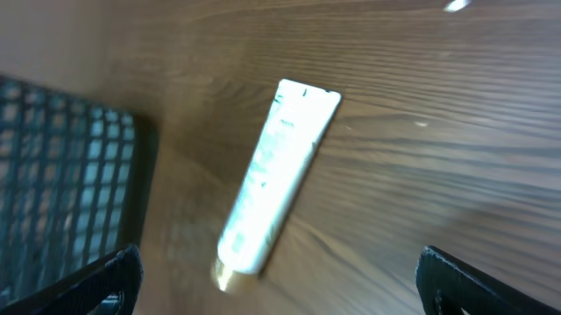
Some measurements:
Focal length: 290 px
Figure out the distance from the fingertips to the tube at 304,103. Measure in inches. 7.9
